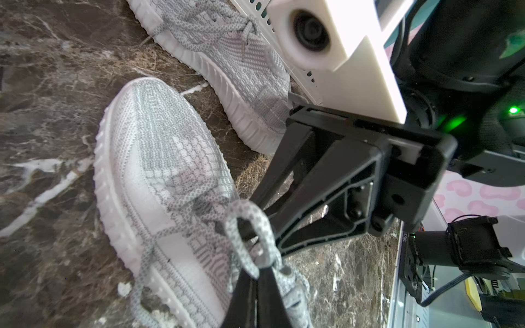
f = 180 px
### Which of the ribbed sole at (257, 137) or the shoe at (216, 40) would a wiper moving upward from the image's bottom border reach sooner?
the ribbed sole

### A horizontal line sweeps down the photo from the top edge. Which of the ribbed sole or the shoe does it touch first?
the shoe

